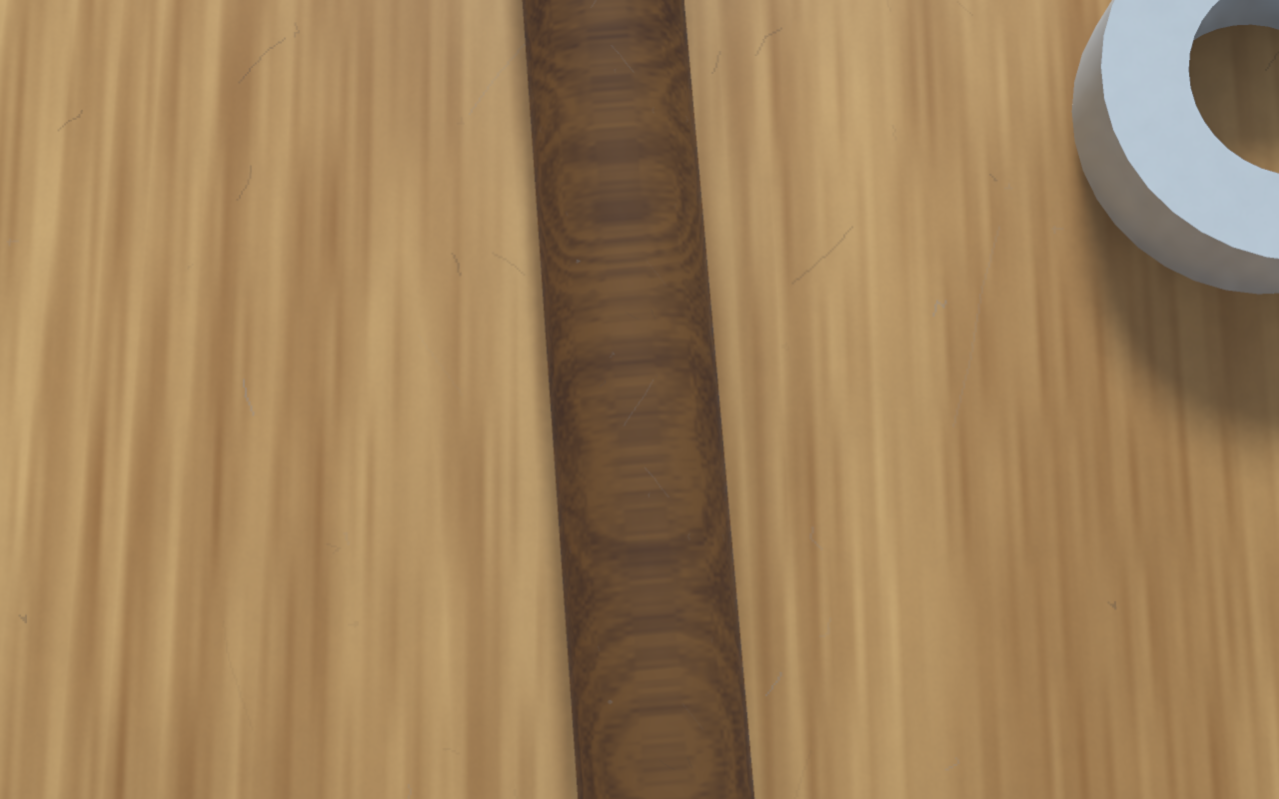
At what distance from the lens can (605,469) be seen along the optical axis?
0.254m

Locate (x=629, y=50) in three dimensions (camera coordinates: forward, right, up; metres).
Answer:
(0.265, -0.002, 0.051)

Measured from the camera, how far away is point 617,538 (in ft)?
0.825

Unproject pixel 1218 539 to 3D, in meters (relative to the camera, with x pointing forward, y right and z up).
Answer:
(0.276, 0.089, -0.021)

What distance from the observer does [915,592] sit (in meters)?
0.275

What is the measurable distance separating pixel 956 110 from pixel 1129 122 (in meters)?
0.031

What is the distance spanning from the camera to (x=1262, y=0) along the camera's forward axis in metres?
0.283

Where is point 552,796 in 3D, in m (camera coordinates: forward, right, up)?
(0.269, -0.013, -0.059)

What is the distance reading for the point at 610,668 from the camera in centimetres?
24.9

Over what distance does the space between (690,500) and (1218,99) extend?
0.112 metres

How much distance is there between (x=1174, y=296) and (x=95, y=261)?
17.0 cm

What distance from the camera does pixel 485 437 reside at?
0.917ft

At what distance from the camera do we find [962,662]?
0.273 m

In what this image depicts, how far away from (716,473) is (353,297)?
0.220 ft

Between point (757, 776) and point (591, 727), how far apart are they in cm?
3.3

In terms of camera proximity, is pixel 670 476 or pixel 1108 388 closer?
pixel 670 476

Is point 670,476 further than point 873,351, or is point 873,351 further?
point 873,351

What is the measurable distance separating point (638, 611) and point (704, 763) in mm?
22

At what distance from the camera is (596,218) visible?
0.854 ft

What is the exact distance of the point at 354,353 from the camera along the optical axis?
28.2 centimetres
